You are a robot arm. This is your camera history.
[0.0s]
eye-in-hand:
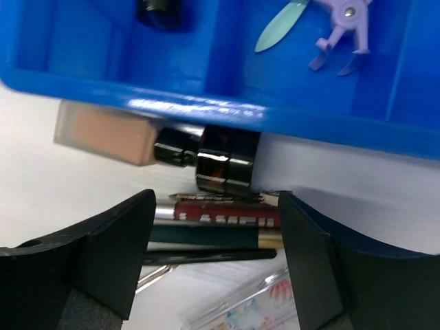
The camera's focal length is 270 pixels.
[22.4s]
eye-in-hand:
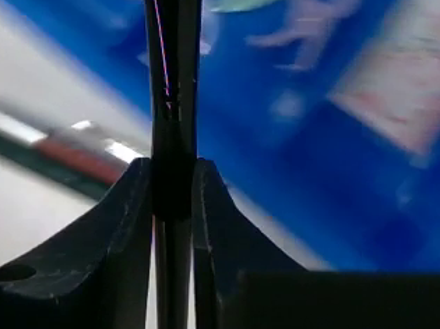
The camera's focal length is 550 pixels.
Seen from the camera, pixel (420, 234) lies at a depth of 29.4 centimeters.
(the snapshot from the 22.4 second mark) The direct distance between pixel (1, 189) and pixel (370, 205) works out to 20.3 centimeters.
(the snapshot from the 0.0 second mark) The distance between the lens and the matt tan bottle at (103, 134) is 17.2 centimeters.
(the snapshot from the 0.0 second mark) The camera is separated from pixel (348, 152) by 17.4 centimeters.
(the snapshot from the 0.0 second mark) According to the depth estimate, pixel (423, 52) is 15.9 centimeters from the camera.
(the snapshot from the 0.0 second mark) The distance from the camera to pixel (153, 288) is 20.3 centimeters.
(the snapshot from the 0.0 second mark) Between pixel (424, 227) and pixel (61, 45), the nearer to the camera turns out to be pixel (61, 45).
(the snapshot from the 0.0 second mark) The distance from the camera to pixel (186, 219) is 18.5 centimeters.
